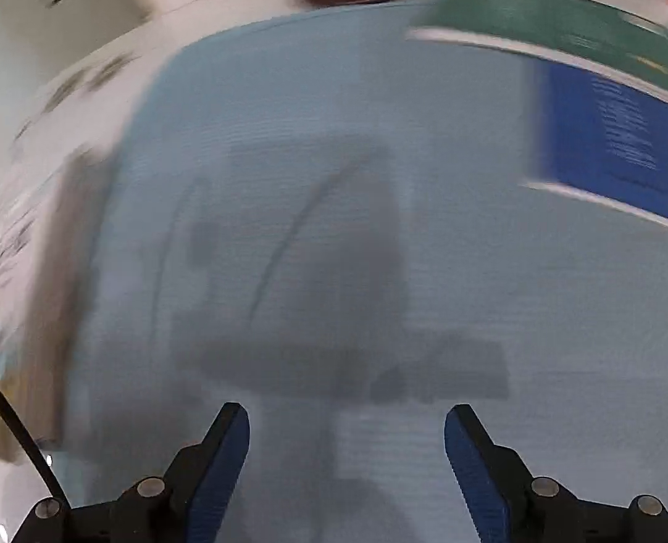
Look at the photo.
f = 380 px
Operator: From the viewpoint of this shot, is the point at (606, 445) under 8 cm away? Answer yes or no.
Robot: No
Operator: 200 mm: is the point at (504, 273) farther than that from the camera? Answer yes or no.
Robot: No
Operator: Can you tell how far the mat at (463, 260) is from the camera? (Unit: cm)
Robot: Roughly 17.1 cm
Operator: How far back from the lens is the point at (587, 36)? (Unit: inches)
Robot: Roughly 8.3 in
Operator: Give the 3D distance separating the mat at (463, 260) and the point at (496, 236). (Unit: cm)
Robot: Roughly 2.1 cm
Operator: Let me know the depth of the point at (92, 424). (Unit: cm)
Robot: Roughly 18.5 cm
